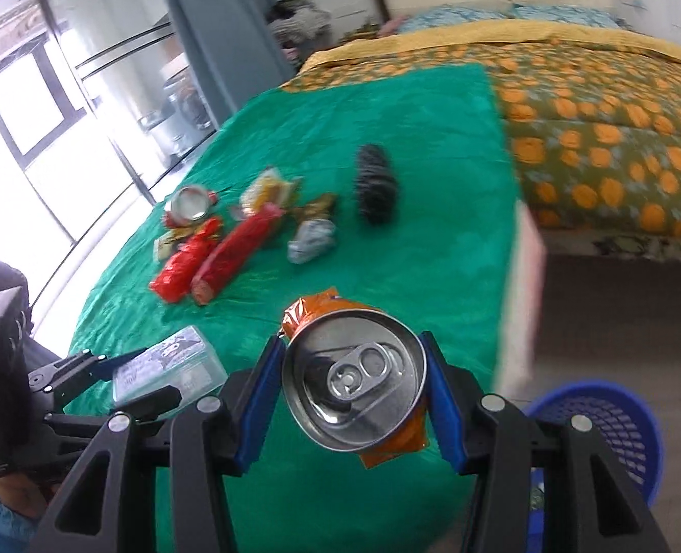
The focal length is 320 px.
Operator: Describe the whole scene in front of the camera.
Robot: A gripper with blue-lined black fingers is holding a metal drink can above a surface covered with a green cloth, where crumpled wrappers and other small items are scattered. A bed with a patterned cover stands in the background, with a bright window to the left. A basket sits on the floor at the lower right.
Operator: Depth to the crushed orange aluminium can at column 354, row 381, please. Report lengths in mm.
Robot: 104 millimetres
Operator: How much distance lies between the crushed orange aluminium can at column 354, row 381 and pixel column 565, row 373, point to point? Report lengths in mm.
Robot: 657 millimetres
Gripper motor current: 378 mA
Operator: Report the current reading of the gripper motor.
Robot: The gripper motor current is 378 mA.
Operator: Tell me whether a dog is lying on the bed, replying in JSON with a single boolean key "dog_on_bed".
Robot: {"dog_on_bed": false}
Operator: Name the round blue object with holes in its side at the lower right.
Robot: It is a blue plastic basket.
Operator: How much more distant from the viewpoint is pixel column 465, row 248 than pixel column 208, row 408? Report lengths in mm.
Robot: 166 millimetres
